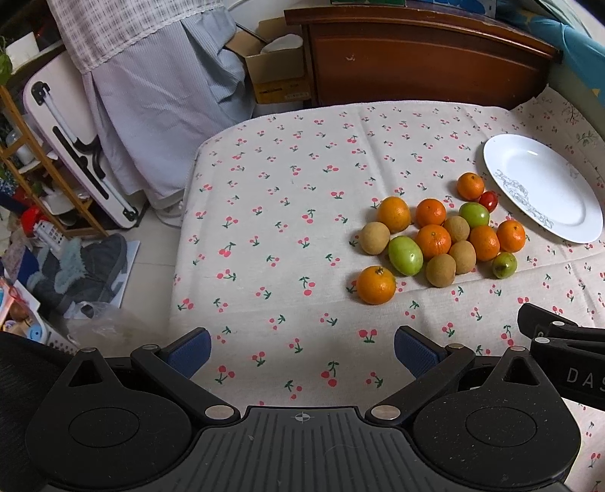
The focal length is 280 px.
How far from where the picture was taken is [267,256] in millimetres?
260

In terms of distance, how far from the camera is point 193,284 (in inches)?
9.83

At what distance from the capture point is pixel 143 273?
27.38 inches

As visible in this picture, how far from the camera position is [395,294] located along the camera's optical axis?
0.724 feet

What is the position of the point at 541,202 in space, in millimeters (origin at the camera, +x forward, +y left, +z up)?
(253, -293, 59)

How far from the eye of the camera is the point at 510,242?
0.708 feet

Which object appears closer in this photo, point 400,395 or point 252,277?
point 400,395

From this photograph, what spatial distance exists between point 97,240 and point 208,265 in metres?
0.750

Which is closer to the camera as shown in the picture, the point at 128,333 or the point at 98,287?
the point at 128,333

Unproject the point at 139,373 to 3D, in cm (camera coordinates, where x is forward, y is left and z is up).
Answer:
(7.7, 5.5, -4.2)

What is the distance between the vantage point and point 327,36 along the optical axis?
1.177 ft

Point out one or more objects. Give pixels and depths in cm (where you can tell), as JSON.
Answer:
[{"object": "dark wooden headboard", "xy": [417, 56], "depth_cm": 36.0}, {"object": "cardboard box", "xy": [275, 75], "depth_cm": 53.4}, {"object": "wooden shelf", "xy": [32, 158]}, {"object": "white plate", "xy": [569, 223]}]

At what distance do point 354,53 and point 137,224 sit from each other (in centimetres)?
79.5

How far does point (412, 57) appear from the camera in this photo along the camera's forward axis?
365 mm

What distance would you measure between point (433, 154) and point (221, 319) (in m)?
0.309

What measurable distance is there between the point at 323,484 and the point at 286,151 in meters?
0.358

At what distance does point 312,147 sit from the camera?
351 mm

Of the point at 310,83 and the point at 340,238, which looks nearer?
the point at 340,238
